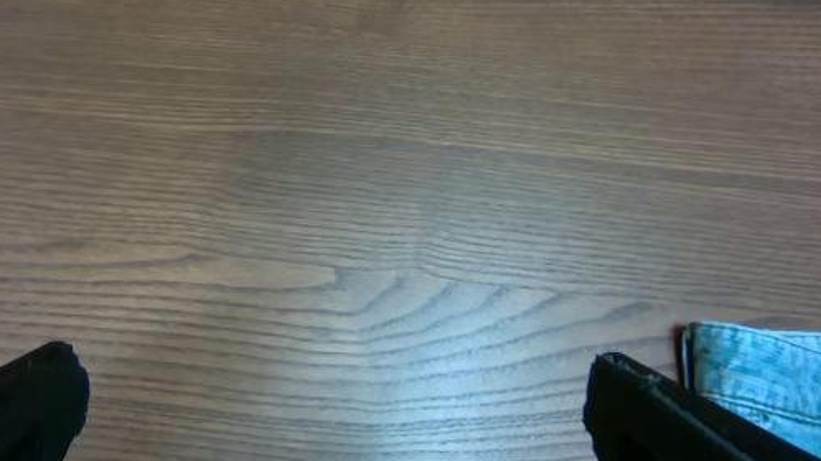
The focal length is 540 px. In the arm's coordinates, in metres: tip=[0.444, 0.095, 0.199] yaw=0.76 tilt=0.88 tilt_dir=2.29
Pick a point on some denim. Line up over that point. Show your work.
Denim: pixel (780, 374)
Spot straight below the gripper: (310, 408)
Gap right in the picture ~ 0.262 m
Gap up in the picture ~ 0.020 m
Picture right, in the arm's axes = (cos(yaw), sin(yaw)) = (cos(0.76), sin(0.76)) = (0.725, 0.689)
Picture up, in the arm's axes = (-sin(yaw), cos(yaw)) = (-0.689, 0.725)
Move = gap right * picture right + gap up * picture up = 0.262 * (0.725, 0.689) + 0.020 * (-0.689, 0.725) = (0.176, 0.195) m
New position = tip + move = (0.444, 0.095) + (0.176, 0.195) = (0.620, 0.290) m
Distance to move = sqrt(0.176**2 + 0.195**2) = 0.263 m
Lined up before the move (within 0.02 m)? 0.263 >= 0.02, so no
